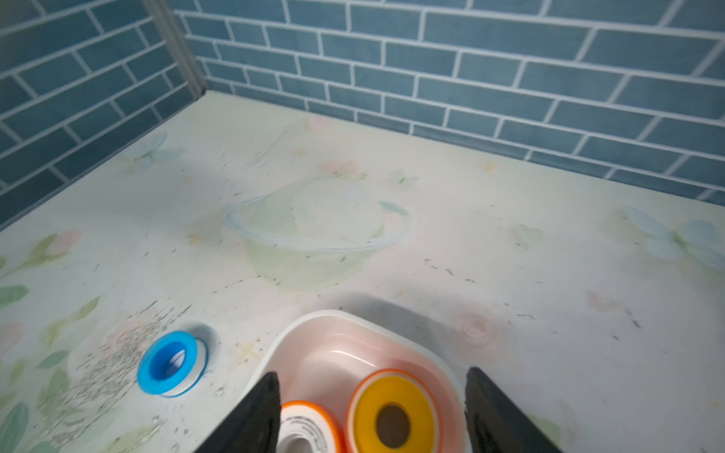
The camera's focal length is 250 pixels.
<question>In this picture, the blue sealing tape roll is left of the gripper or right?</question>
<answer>Left.</answer>
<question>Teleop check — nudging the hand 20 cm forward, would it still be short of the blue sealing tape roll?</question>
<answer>No.</answer>
